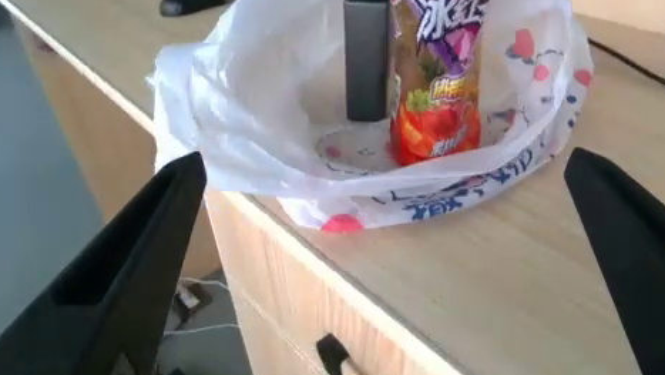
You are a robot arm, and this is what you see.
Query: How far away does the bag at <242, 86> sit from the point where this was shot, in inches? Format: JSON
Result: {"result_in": 13.5}
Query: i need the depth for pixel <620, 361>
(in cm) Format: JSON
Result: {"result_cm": 24.0}
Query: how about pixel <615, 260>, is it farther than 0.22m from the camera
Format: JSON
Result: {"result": false}
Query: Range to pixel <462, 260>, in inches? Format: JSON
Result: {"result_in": 11.8}
